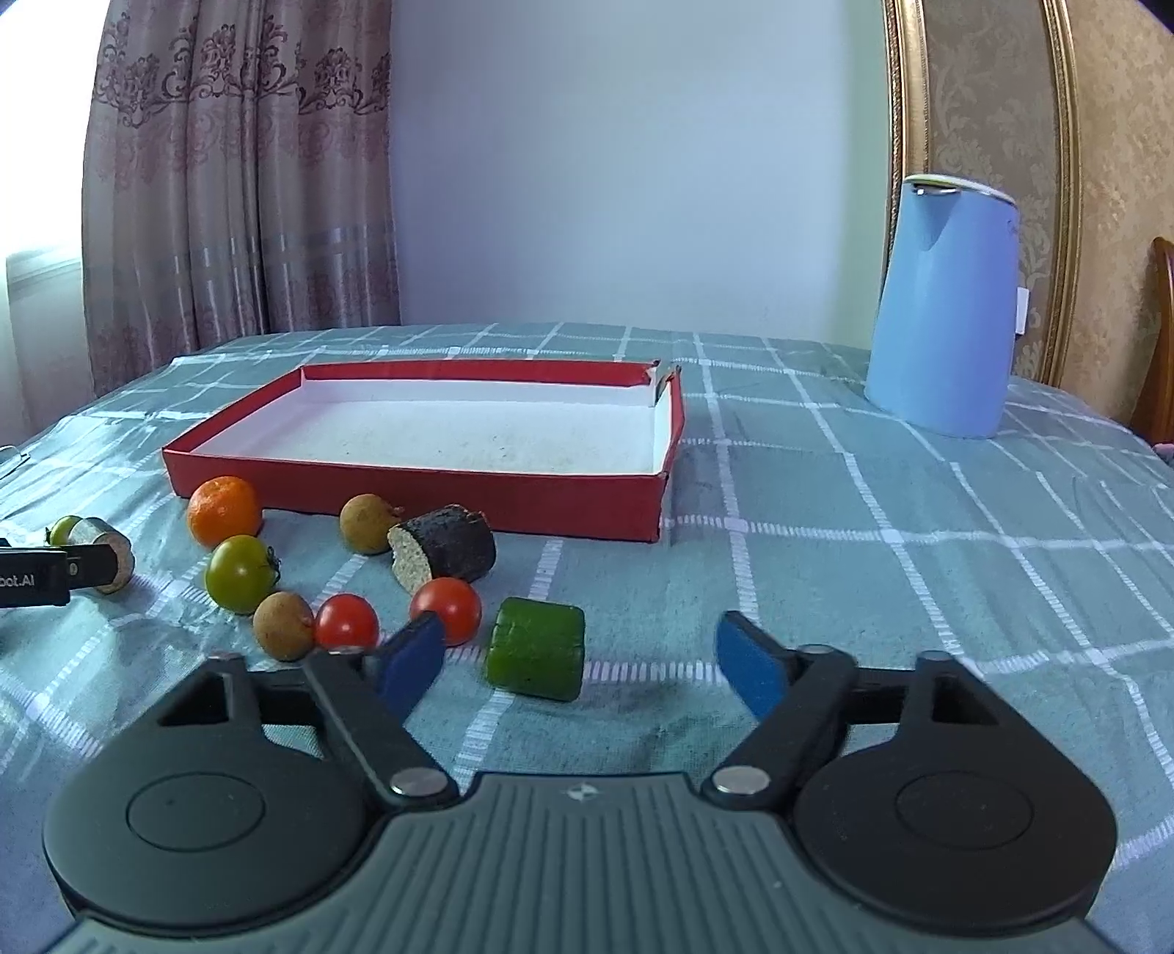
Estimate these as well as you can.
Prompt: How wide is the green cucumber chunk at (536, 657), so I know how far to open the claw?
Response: Approximately 3.1 cm

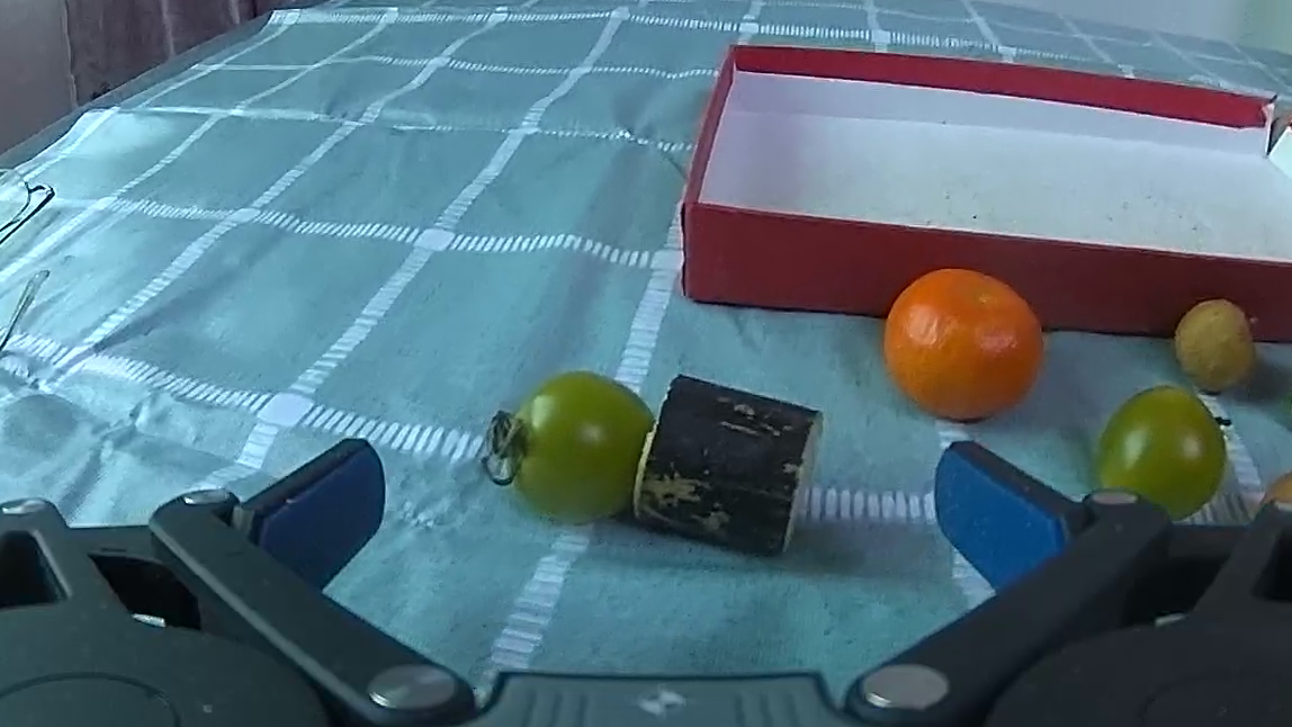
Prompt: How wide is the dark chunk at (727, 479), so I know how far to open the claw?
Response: Approximately 3.2 cm

